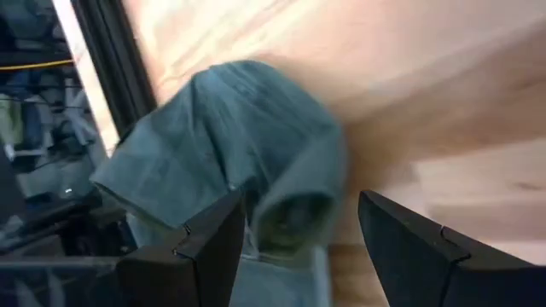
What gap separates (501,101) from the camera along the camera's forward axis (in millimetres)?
115

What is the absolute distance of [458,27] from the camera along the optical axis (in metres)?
0.12

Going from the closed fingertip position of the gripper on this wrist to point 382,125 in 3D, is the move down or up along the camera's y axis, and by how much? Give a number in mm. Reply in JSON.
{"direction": "up", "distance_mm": 35}

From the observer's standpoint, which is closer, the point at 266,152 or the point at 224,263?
the point at 224,263

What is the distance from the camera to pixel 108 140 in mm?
375

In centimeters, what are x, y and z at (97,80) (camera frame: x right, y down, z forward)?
(-22.3, -9.4, 34.4)

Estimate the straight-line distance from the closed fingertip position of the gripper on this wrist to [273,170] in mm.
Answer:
71

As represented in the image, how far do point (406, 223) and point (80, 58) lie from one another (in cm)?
43.6

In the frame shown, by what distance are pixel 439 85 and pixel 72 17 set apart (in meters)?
0.42

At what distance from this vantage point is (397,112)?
14.2cm

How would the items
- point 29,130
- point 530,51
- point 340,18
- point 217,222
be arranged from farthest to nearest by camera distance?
point 29,130, point 340,18, point 530,51, point 217,222

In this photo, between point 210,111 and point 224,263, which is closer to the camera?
point 224,263

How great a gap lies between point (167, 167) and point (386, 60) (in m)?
0.17

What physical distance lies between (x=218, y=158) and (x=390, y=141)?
0.13 metres

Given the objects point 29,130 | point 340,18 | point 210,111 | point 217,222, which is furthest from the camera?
point 29,130

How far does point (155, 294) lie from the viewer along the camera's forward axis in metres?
0.04

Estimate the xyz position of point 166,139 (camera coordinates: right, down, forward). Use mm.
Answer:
(-86, -13, 220)

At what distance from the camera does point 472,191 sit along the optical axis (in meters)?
0.13

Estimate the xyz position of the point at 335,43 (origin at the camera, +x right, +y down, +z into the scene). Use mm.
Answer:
(34, -62, 153)

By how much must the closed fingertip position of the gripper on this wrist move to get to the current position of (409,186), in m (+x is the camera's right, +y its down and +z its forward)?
(0.062, -0.003, 0.037)

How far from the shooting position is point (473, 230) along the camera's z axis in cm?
13.2

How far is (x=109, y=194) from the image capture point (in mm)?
200

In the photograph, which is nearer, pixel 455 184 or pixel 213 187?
pixel 455 184

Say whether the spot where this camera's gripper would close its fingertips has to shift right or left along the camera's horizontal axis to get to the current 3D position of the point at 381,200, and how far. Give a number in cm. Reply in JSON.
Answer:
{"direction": "right", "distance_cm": 2.5}

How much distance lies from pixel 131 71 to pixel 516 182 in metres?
0.32

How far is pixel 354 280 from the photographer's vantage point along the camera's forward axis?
0.18 meters

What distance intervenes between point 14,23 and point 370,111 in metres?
2.40
